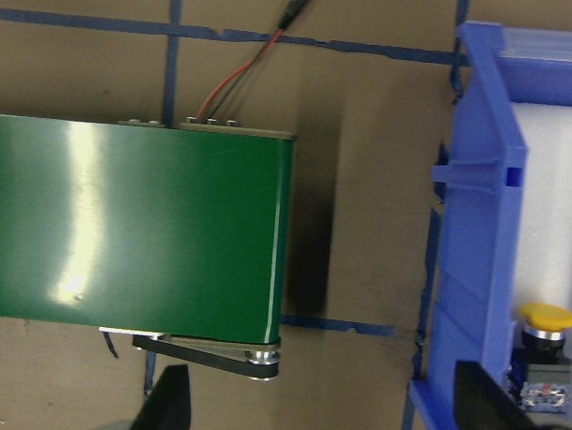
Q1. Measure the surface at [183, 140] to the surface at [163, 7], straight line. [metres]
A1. 0.140

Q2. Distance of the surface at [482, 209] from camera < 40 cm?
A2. Yes

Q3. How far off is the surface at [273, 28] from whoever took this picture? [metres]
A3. 0.365

